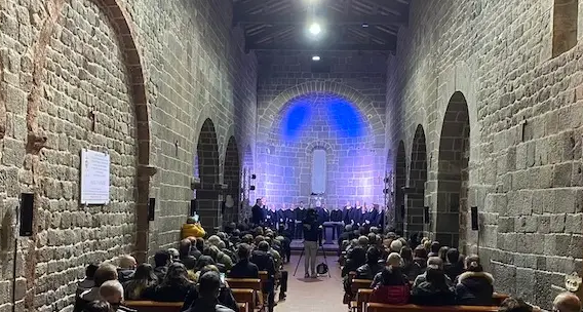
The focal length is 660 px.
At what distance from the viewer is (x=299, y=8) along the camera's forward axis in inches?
652

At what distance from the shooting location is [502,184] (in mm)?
7442

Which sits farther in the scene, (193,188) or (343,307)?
(193,188)

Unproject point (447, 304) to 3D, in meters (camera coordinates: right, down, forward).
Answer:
(1.45, 1.39, 6.11)

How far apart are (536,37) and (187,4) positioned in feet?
20.6

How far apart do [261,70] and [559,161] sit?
634 inches

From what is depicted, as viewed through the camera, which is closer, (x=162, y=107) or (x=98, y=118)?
(x=98, y=118)

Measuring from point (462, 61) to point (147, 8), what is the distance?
4515 mm

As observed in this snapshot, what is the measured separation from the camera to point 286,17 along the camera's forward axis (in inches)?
650

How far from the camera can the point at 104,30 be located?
739 cm

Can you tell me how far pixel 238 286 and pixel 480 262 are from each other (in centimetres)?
306

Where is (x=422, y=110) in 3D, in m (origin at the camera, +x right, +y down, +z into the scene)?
(2.58, -0.90, 12.88)

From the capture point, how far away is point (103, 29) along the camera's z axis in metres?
7.35

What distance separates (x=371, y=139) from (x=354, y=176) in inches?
70.7

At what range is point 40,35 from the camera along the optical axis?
518 cm

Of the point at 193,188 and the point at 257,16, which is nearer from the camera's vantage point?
the point at 193,188

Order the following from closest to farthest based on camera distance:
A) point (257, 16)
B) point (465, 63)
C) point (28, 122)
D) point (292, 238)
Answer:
point (28, 122) → point (465, 63) → point (257, 16) → point (292, 238)

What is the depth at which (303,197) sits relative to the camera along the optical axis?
23.3m

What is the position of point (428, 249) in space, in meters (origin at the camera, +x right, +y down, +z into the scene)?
(2.13, 1.46, 10.15)

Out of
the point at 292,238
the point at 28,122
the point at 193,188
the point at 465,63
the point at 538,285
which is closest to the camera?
the point at 28,122

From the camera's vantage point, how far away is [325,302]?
10.7 m

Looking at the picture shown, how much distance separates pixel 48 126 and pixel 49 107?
177 mm

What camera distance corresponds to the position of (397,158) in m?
17.2
